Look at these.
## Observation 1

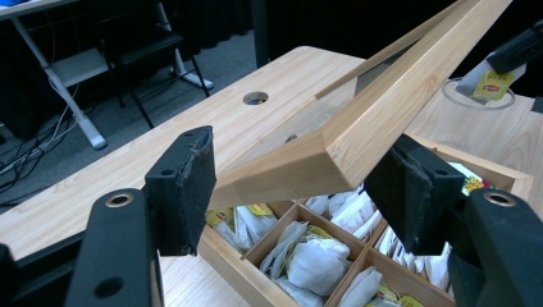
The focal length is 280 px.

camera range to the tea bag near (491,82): 0.29 meters.
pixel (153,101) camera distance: 1.93 meters.
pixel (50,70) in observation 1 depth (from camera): 1.52 meters.
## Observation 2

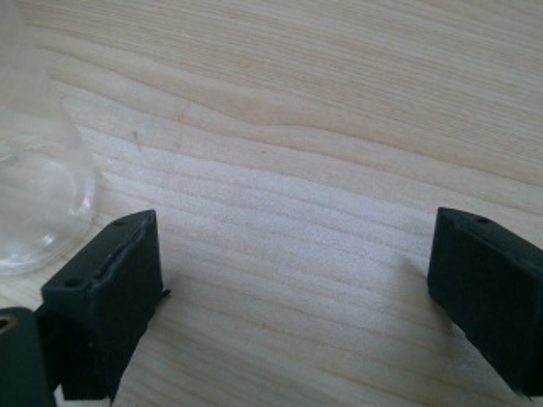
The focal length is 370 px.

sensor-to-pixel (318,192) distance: 0.12 meters.
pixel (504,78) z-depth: 0.15 meters.
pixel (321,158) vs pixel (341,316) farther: Pixel (321,158).
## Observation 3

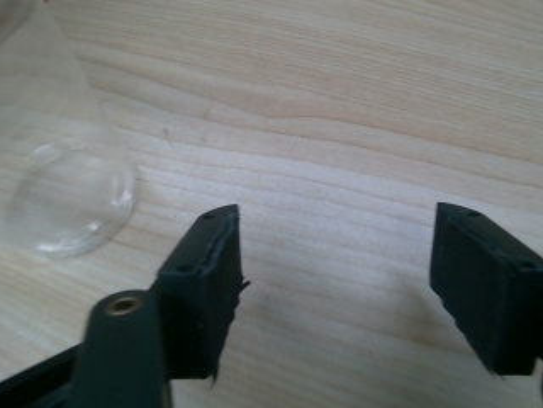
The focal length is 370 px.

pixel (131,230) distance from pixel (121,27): 0.11 meters.
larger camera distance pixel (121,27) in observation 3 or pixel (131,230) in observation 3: Pixel (121,27) in observation 3.
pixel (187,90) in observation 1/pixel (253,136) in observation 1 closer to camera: Pixel (253,136) in observation 1.
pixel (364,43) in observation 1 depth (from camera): 0.90 meters.
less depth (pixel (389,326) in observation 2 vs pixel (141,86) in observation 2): Pixel (389,326) in observation 2.
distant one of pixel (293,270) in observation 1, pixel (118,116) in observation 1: Pixel (118,116) in observation 1.
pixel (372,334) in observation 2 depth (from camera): 0.10 meters.
